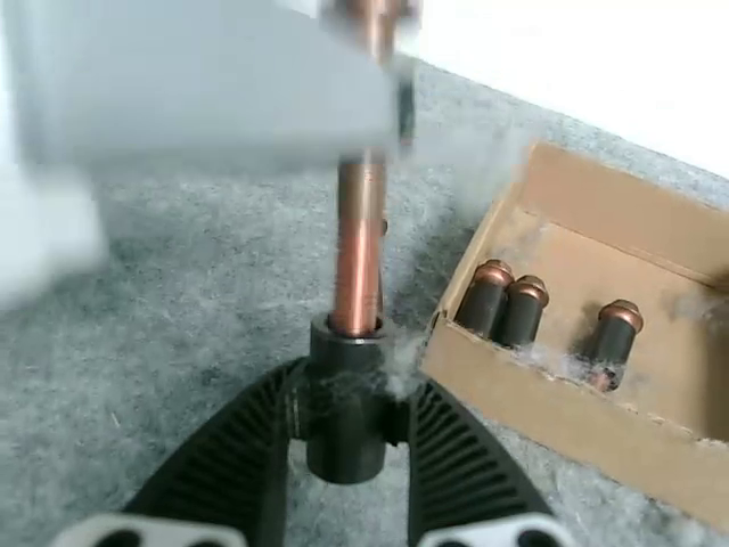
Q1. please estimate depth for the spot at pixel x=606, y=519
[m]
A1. Roughly 0.198 meters.

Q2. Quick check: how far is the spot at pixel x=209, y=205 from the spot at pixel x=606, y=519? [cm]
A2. The distance is about 24.0 centimeters.

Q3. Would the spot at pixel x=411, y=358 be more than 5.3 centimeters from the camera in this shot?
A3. Yes

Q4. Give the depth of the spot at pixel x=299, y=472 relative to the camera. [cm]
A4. Roughly 18.8 centimeters from the viewpoint.

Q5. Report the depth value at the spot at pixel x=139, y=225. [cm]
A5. About 26.2 centimeters from the camera.

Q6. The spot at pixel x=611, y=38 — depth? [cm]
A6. 40.6 centimeters, roughly.

